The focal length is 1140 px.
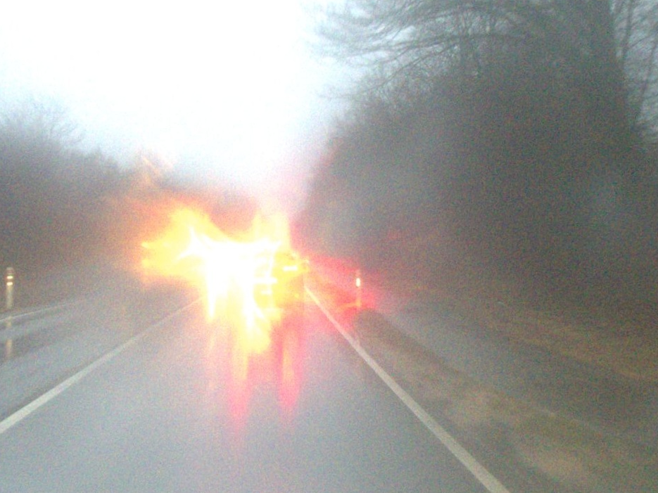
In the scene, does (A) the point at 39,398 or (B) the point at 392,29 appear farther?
(B) the point at 392,29

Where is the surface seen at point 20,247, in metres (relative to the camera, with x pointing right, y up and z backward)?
(-8.15, -0.03, -29.62)

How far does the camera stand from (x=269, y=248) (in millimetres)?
24597

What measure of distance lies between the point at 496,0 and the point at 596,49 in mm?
3133

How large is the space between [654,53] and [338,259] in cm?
1208

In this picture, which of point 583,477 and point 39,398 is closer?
point 583,477

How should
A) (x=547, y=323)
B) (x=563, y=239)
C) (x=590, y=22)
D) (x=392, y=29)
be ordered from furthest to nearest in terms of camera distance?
(x=563, y=239), (x=590, y=22), (x=392, y=29), (x=547, y=323)

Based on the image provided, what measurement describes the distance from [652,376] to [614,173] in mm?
16686

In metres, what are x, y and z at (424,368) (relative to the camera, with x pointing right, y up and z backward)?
(1.29, -1.58, -15.54)

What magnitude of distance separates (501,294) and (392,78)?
14.5m

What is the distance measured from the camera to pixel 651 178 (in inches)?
1025

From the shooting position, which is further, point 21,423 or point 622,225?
point 622,225

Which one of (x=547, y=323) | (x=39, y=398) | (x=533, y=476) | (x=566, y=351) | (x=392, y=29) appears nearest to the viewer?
(x=533, y=476)

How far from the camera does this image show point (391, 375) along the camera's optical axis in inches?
561

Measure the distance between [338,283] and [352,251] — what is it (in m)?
0.88

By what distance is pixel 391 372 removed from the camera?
1444cm

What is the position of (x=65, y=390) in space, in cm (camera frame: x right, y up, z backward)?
(-294, -153, -1253)

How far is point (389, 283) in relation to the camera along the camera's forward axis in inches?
1171

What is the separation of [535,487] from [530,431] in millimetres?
2897

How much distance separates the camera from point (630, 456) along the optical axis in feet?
29.2

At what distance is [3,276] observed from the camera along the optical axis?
29.5 meters

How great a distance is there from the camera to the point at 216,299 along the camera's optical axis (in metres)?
24.5

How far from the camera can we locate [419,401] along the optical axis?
461 inches
